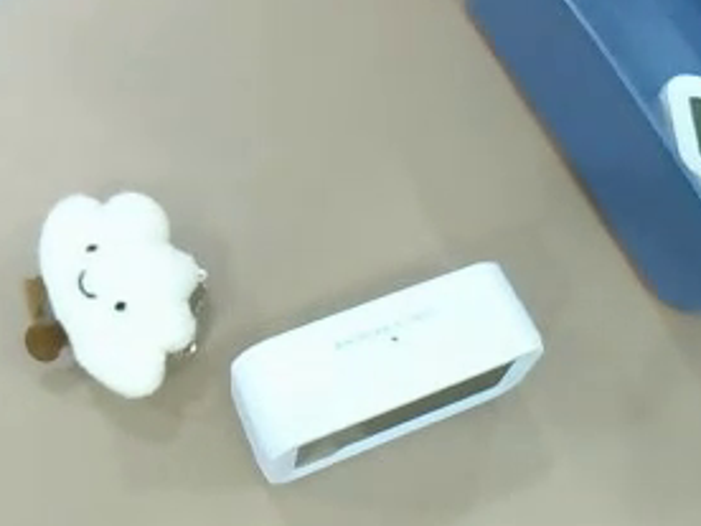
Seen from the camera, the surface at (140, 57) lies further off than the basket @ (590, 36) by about 7.2 cm.
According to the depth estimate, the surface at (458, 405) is 44.7 cm from the camera.
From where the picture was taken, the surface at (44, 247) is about 42.6 cm away.
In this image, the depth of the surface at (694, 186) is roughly 41.7 cm.
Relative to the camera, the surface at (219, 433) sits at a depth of 43.7 cm.
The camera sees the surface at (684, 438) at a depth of 46.5 cm.
